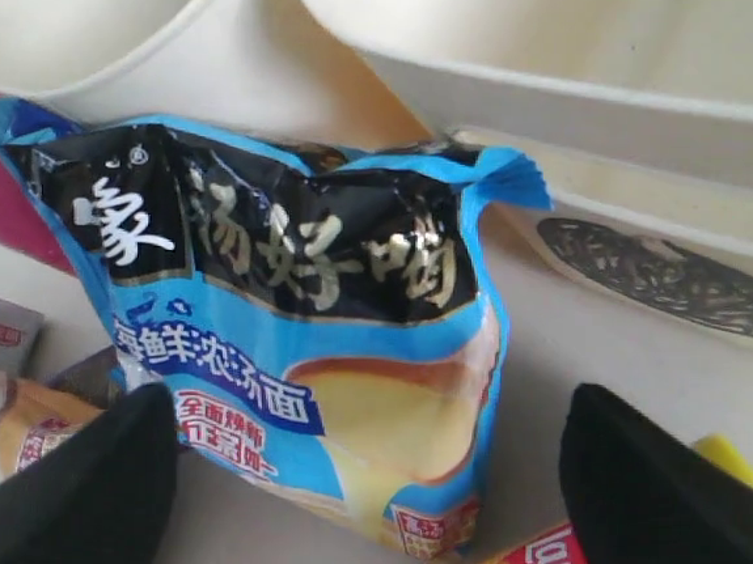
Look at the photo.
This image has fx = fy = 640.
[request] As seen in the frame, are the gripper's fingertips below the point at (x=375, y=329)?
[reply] Yes.
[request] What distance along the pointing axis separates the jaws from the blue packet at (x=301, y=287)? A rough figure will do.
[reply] Roughly 3 centimeters.
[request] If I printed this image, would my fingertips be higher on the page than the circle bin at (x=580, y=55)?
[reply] No.
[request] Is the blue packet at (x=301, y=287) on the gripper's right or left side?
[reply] The blue packet at (x=301, y=287)? left.
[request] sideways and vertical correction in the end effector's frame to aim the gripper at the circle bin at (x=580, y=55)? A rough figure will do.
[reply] Move the gripper 9 centimeters right and 6 centimeters up.
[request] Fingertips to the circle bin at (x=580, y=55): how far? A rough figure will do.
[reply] Around 20 centimeters, I'd say.
